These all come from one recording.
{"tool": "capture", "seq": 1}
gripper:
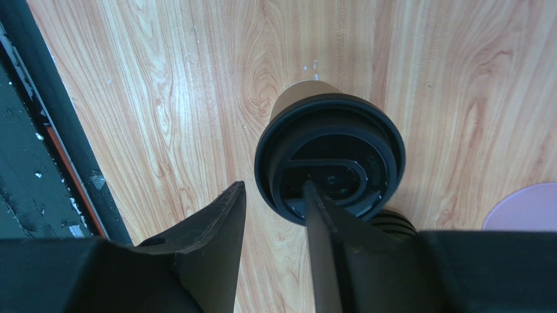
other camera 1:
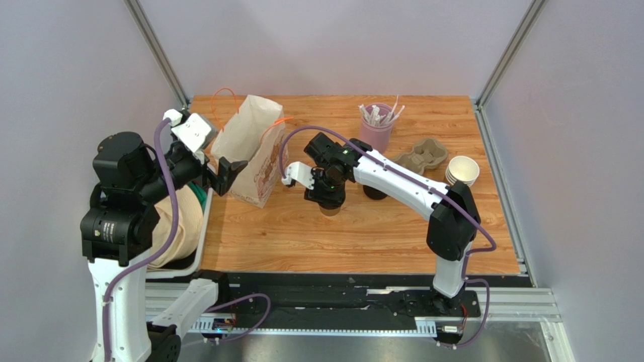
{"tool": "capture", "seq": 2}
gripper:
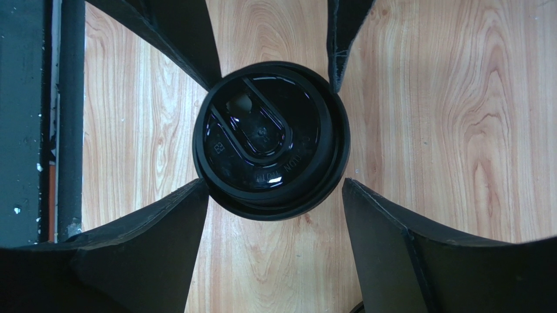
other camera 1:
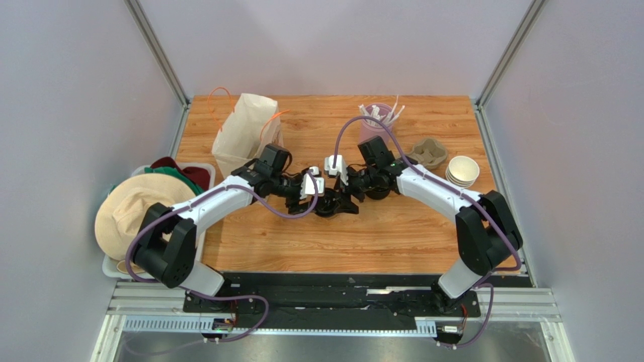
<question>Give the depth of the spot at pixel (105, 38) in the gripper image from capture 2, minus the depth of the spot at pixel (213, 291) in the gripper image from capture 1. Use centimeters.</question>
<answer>18.6 centimeters</answer>
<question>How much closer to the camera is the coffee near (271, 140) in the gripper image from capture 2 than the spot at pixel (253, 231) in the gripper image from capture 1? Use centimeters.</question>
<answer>18.1 centimeters</answer>
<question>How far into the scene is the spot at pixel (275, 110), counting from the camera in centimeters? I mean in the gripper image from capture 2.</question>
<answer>Roughly 13.6 centimeters</answer>
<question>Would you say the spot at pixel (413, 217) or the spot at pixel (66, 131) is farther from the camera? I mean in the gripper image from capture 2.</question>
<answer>The spot at pixel (66, 131)</answer>
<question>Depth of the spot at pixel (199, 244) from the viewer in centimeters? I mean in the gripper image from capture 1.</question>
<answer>Roughly 6.7 centimeters</answer>
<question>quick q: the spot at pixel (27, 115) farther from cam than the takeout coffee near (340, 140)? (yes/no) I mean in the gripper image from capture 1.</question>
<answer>Yes</answer>
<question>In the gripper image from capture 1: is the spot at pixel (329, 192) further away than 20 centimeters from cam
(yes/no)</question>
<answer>No</answer>
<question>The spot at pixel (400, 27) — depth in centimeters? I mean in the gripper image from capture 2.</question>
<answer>Roughly 25.1 centimeters</answer>
